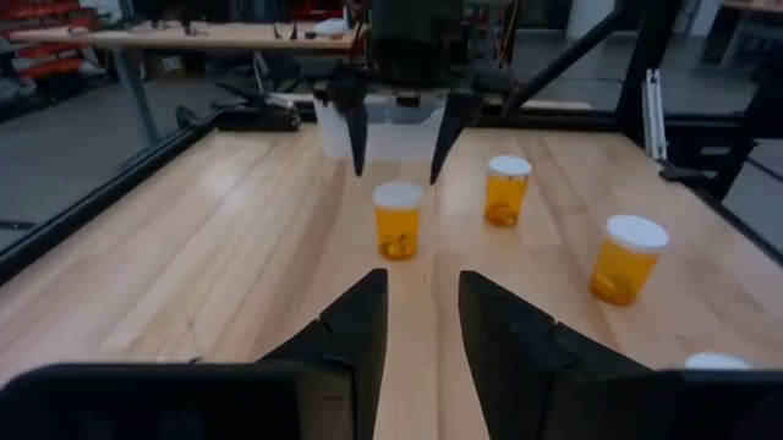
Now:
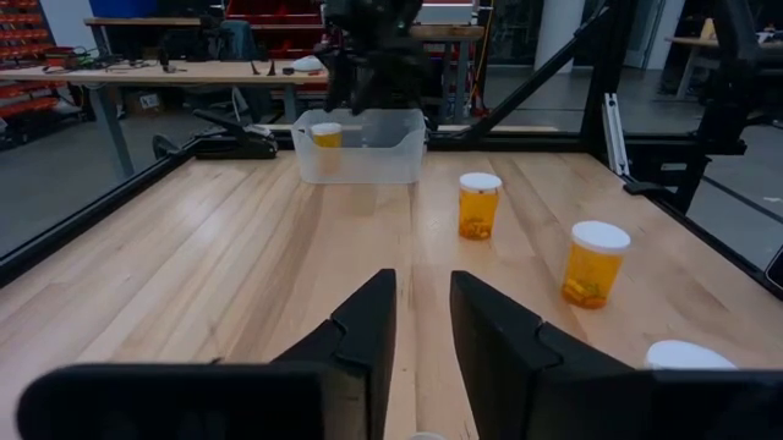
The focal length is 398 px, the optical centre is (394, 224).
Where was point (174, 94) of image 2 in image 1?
[196, 58]
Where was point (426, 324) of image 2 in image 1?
[448, 315]
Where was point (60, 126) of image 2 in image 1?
[86, 87]
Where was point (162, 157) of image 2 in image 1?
[184, 128]
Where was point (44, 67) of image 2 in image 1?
[69, 28]
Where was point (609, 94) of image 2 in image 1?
[652, 70]
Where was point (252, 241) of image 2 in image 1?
[275, 220]
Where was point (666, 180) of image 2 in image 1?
[705, 164]
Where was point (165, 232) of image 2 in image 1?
[189, 208]
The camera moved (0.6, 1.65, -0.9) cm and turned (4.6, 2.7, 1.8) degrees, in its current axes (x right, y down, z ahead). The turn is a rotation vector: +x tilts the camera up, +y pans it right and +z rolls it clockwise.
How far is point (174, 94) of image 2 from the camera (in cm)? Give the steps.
Match in image 1: (196, 58)
Lens distortion: small
With the camera's turn undone = (196, 58) rotated by (-4.6, -2.7, -1.8) degrees = (174, 97)
Disparity in y = 97 − 94 = 3 px, too small to triangulate
Depth ≈ 369.6 cm
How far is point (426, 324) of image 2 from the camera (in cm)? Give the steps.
Match in image 1: (448, 315)
Lens distortion: small
With the camera's turn undone = (448, 315) rotated by (-4.6, -2.7, -1.8) degrees = (433, 347)
Disparity in y = 347 − 324 = 23 px
Pixels from centre = 347 − 224 = 123 px
Depth = (focal length × move down − pixels from centre × move ahead) ÷ disparity = (398 × 1.65 − 123 × (-0.9)) ÷ 23 = (656.7 − (-110.7)) ÷ 23 = 767.4 ÷ 23 = 33.4 cm
